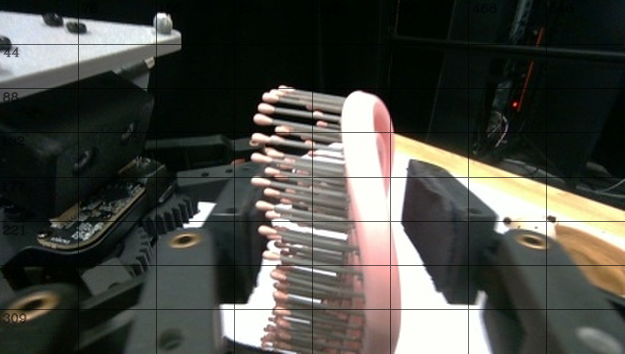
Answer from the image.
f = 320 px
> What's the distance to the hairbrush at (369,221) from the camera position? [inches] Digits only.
2.9
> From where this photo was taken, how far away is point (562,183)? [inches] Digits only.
58.0
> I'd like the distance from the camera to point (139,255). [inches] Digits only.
4.1
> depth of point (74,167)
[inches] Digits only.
3.6
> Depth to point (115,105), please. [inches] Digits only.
4.0
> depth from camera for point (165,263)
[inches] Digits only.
2.7
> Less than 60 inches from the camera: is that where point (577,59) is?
yes
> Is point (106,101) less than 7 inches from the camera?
yes
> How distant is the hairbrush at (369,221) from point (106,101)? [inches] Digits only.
3.5
